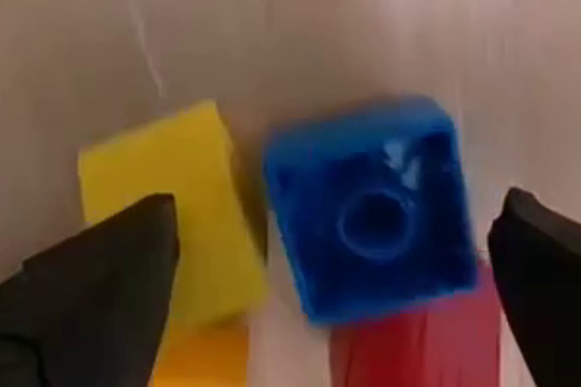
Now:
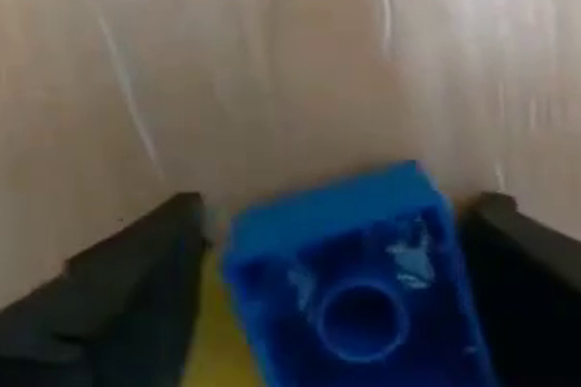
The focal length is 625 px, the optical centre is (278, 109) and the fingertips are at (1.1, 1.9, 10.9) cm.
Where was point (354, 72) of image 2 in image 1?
[343, 14]
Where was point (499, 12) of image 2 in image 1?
out of view
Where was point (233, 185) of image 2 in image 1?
[231, 105]
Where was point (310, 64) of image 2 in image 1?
[306, 5]
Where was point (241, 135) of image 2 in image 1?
[240, 63]
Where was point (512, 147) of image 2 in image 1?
[471, 86]
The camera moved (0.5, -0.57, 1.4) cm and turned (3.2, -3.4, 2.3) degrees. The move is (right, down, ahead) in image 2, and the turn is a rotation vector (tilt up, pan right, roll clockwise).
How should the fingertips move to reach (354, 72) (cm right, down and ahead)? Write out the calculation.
Same point in image 1: (343, 14)
Lens distortion: small
Corrected for the turn = (343, 14) rotated by (-3.2, 3.4, -2.3) degrees = (377, 46)
Disparity in y = 46 - 72 = -26 px
Pixels from centre = 46 - 109 = -63 px
Depth = (focal length * move down - pixels from centre * move ahead) / disparity = (625 * (-0.57) - (-63) * 1.4) / (-26) = (-356.25 - (-88.2)) / (-26) = -268.05 / (-26) = 10.3 cm
Right of the camera = (x - centre x) * depth / focal length = (354 - 278) * 10.3 / 625 = 1.3 cm
Down from the camera = (y - centre y) * depth / focal length = (72 - 109) * 10.3 / 625 = -0.6 cm
From the fingertips = (right, down, depth) - fingertips = (1.3, -0.6, 10.3) - (1.1, 1.9, 10.9) = (0.2, -2.5, -0.6) cm
Between the fingers? no
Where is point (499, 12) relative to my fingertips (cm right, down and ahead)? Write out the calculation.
Same point in image 1: out of view, so can't triangulate
Depth ≈ 9.1 cm
Right of the camera = (x - centre x) * depth / focal length = (499 - 278) * 9.1 / 625 = 3.2 cm
Down from the camera = (y - centre y) * depth / focal length = (12 - 109) * 9.1 / 625 = -1.4 cm
From the fingertips = (right, down, depth) - fingertips = (3.2, -1.4, 9.1) - (1.1, 1.9, 10.9) = (2.1, -3.3, -1.8) cm
Between the fingers? no
